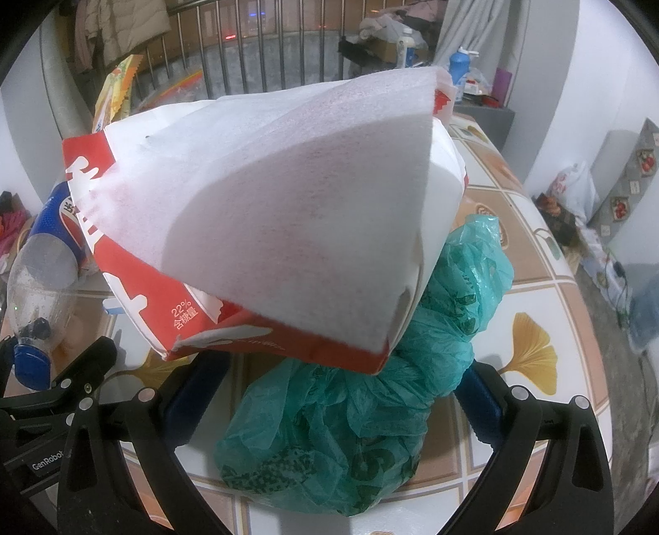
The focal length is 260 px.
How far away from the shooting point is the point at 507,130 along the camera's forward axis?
79.7 cm

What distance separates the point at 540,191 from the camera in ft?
3.034

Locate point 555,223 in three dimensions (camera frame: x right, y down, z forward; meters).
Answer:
(0.925, -0.189, 0.748)

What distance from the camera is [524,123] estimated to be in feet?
2.453

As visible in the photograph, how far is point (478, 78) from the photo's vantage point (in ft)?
2.415

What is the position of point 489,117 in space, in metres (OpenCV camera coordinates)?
(0.597, -0.575, 0.713)

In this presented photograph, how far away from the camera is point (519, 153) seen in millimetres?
854

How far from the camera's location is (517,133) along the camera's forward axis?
2.656 ft

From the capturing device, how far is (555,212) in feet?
2.520

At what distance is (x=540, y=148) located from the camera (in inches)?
28.75

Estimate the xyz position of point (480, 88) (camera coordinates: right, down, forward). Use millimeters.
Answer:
(568, -691, 682)

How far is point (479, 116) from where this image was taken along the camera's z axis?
2.287 ft
